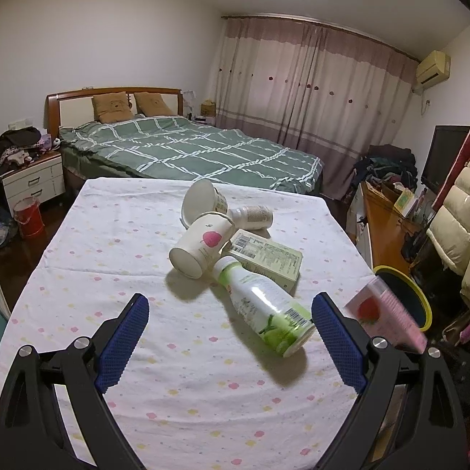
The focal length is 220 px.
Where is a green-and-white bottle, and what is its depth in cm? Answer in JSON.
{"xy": [266, 311], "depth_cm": 23.0}
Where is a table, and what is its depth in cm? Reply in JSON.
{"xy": [121, 253], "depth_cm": 31.9}
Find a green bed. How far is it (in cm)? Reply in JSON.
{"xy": [186, 152], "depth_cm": 142.6}
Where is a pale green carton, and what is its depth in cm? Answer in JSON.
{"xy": [269, 259], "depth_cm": 32.8}
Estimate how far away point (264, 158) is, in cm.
164.6
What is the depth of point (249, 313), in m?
0.242
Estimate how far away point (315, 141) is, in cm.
266.1
